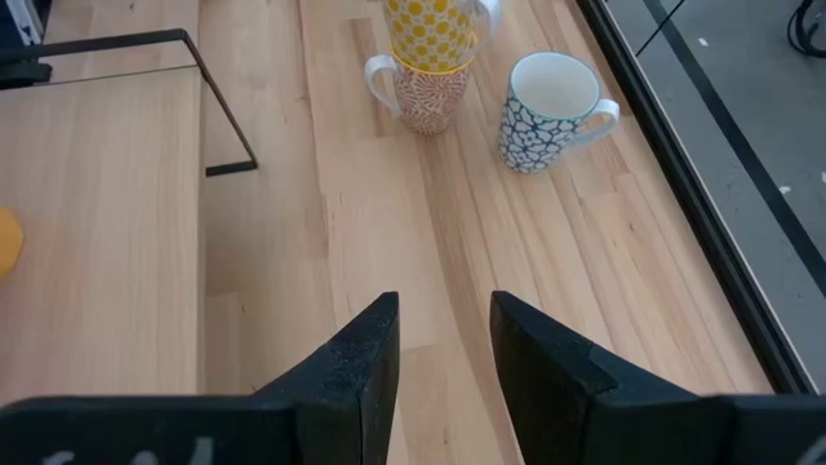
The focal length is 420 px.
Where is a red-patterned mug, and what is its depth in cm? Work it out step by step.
Position in the image: (429, 92)
Edges: (369, 89), (461, 97)
Span in the image = sqrt((461 - 369)^2 + (97 - 89)^2) = 92 px
Physical span: about 9.8 cm
Depth = focal length * physical span / span in the image = 420 * 9.8 / 92 = 44.7 cm
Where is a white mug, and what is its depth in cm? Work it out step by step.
Position in the image: (555, 101)
Edges: (521, 60), (568, 146)
Span in the image = sqrt((568 - 521)^2 + (146 - 60)^2) = 98 px
Physical span: about 9.5 cm
Depth = focal length * physical span / span in the image = 420 * 9.5 / 98 = 40.7 cm
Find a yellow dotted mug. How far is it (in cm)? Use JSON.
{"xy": [431, 25], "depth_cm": 35.3}
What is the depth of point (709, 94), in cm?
169.6
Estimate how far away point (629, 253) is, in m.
0.444
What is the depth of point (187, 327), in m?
0.252
